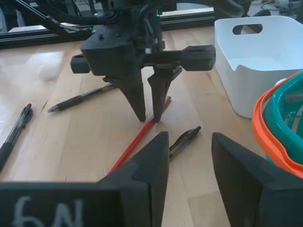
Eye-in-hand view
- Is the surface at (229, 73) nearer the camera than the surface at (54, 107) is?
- yes
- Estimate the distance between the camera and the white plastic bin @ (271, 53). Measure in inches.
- about 14.8 inches
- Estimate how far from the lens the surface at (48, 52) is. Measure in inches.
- about 20.5 inches
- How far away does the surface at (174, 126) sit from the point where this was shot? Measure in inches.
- about 11.0 inches
